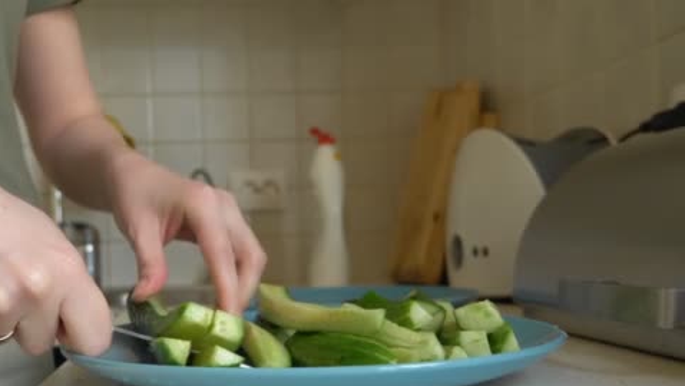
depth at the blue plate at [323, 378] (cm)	71.7
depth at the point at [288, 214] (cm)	199.5
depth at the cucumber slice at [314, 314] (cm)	81.6
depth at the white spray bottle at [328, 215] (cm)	178.7
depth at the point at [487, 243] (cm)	139.9
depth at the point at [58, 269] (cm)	71.2
